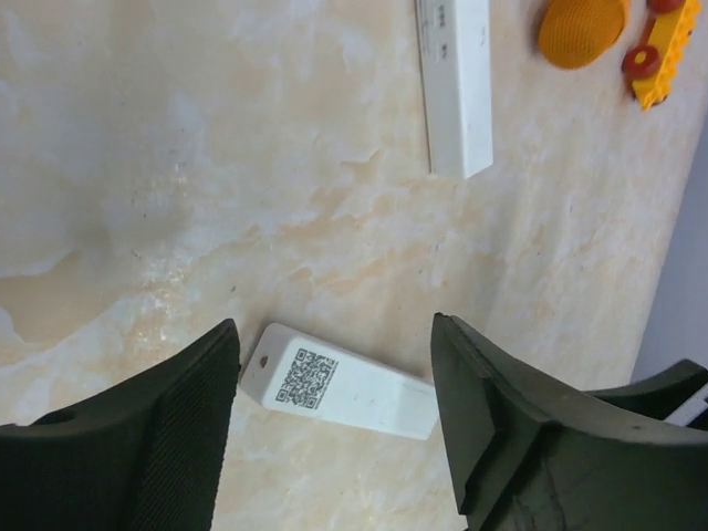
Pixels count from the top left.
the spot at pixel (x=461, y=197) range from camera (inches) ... 12
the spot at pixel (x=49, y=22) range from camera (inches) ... 5
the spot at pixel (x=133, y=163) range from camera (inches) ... 6
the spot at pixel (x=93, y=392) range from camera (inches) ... 7
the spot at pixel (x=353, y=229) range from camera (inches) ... 10
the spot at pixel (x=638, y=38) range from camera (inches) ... 17
